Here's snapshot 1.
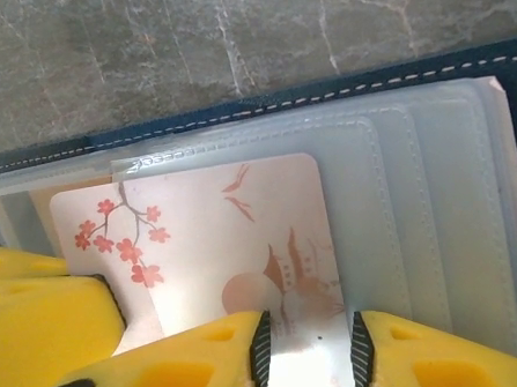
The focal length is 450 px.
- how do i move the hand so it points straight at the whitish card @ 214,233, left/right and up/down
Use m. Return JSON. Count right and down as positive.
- {"right_m": -0.019, "down_m": -0.021}
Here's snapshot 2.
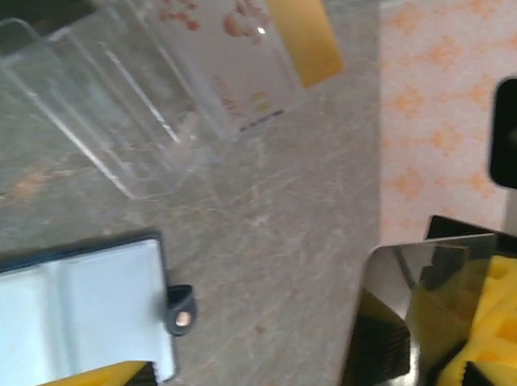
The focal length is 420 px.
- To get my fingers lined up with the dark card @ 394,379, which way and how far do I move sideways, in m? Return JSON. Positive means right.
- {"right_m": 0.018}
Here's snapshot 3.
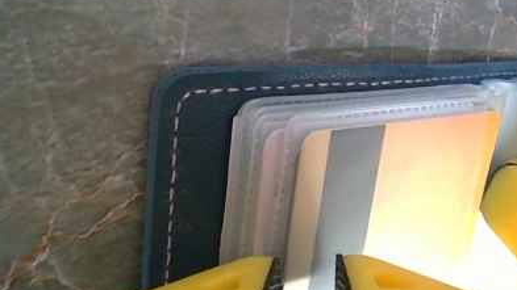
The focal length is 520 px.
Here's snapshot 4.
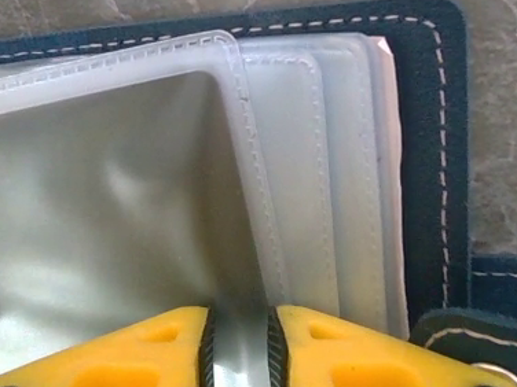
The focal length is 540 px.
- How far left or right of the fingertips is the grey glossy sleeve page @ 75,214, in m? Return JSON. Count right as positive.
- {"right_m": -0.030}
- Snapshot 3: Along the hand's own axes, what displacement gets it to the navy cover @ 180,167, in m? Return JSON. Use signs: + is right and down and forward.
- {"right_m": -0.020, "down_m": -0.025, "forward_m": -0.001}
